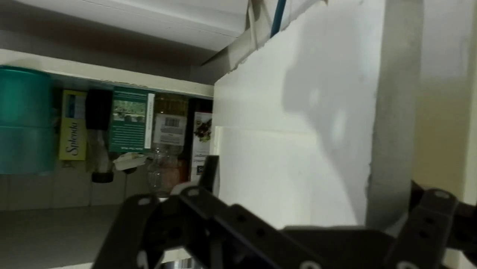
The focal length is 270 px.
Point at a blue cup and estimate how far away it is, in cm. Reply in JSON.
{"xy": [24, 123], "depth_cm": 36.5}
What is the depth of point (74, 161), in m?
0.602
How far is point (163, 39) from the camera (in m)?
0.505
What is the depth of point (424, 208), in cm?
9.7
